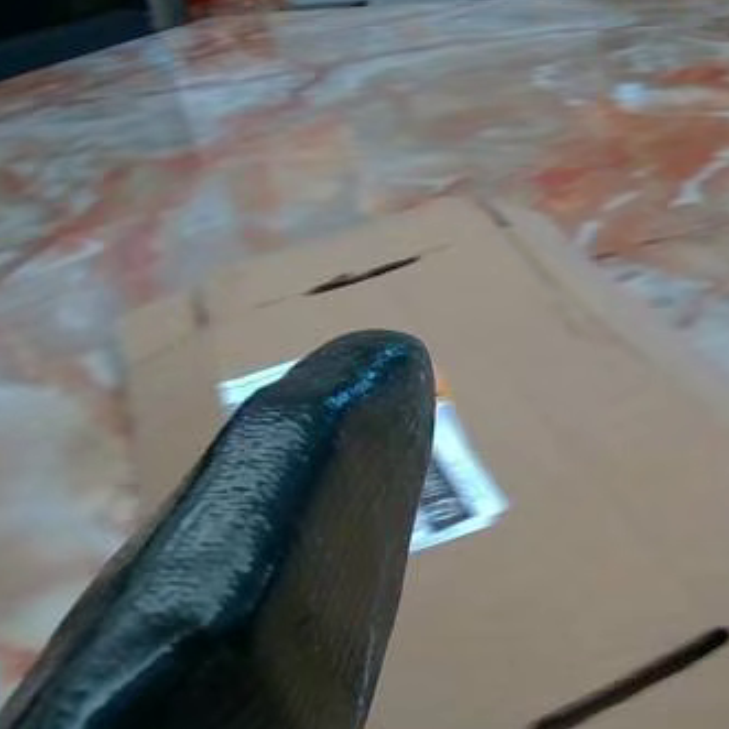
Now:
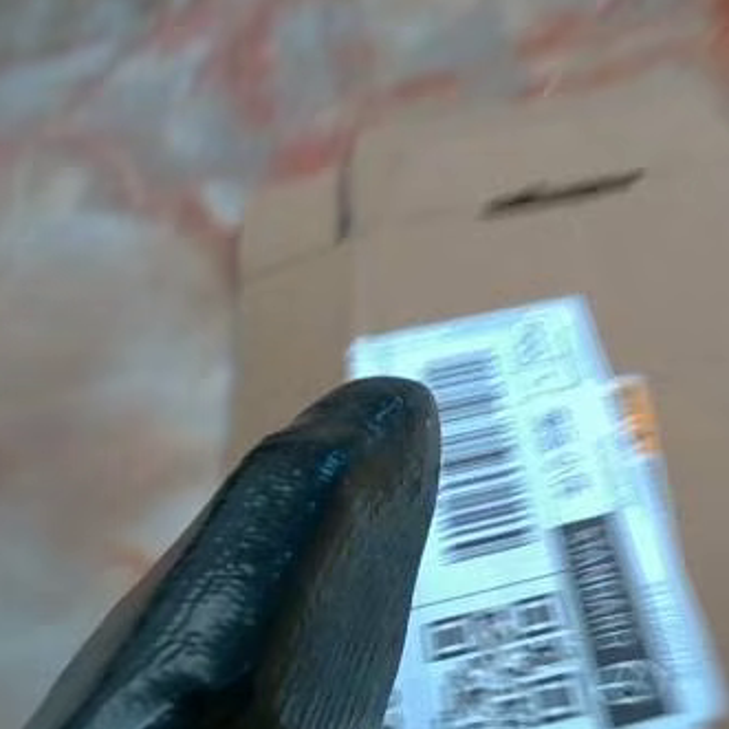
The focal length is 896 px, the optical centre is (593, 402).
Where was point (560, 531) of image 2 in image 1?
hidden
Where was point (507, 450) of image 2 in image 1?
hidden
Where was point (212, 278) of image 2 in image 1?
[91, 424]
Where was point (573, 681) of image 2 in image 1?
hidden
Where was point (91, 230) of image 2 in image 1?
out of view
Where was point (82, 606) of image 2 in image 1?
out of view
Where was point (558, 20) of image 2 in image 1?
[404, 203]
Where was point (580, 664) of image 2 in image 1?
hidden
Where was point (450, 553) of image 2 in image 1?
hidden
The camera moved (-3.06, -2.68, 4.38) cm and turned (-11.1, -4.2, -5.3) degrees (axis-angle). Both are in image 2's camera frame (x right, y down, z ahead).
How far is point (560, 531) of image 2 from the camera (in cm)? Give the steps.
In image 1: hidden, so can't triangulate
Depth by eye ≈ 15.2 cm
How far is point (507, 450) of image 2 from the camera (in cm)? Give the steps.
In image 1: hidden, so can't triangulate
Depth by eye ≈ 16.6 cm
